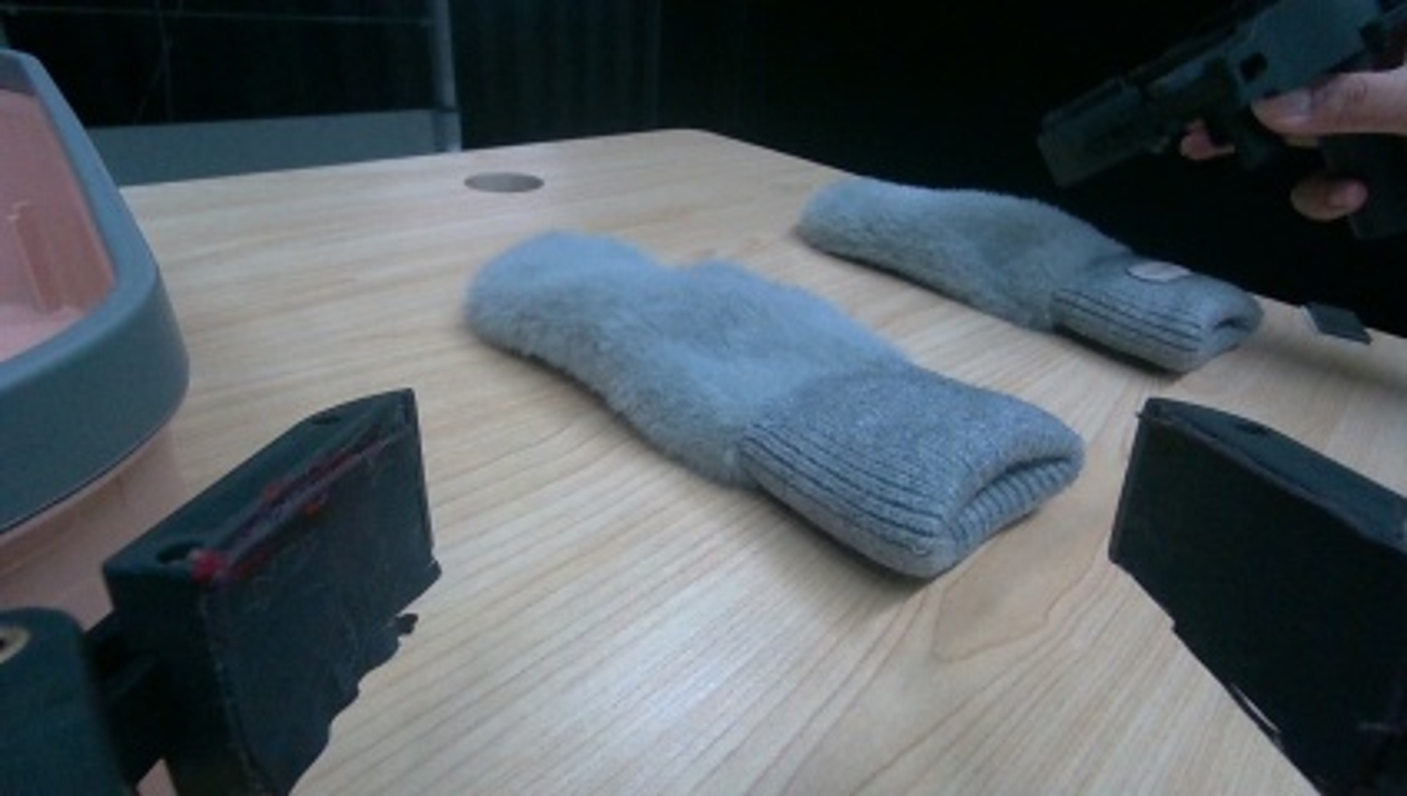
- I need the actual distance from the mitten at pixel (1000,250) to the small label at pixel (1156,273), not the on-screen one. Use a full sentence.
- Measured point to point, the mitten at pixel (1000,250) and the small label at pixel (1156,273) are 6.8 centimeters apart.
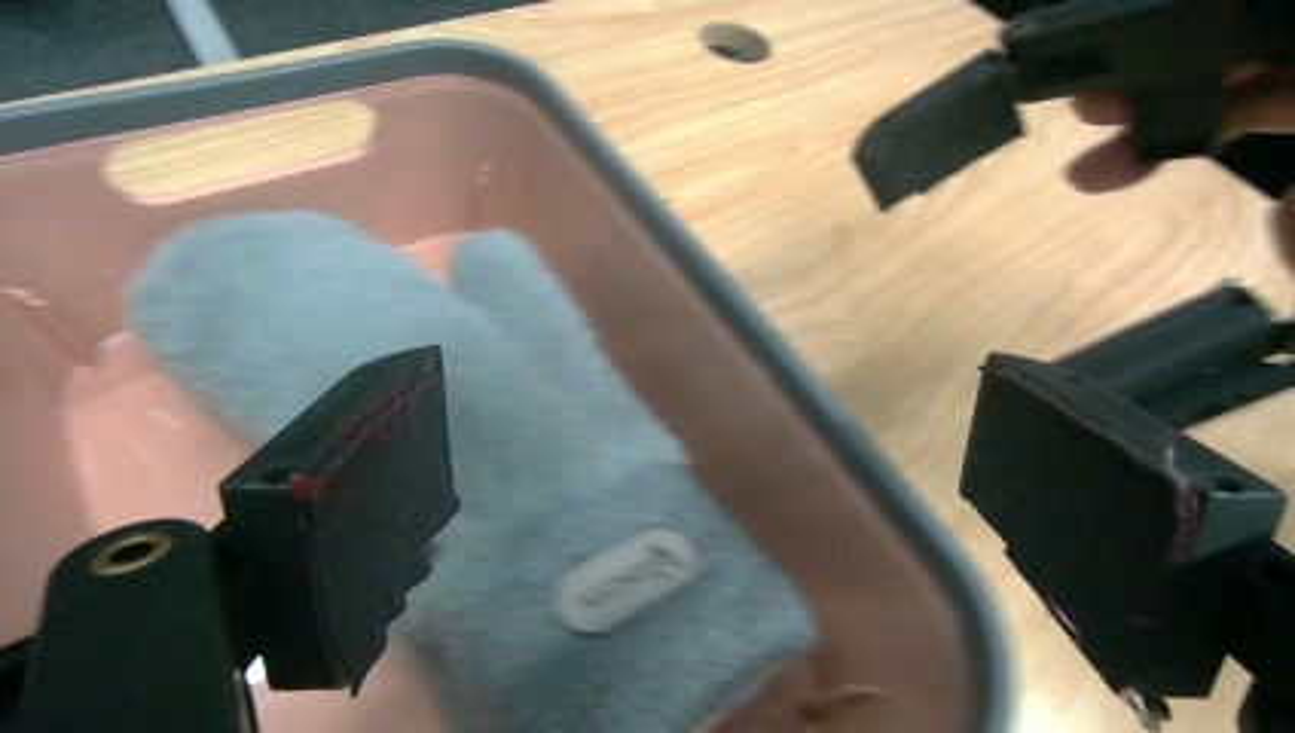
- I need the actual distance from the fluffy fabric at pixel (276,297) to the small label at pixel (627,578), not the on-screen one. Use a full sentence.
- Measured point to point, the fluffy fabric at pixel (276,297) and the small label at pixel (627,578) are 12.5 centimeters apart.
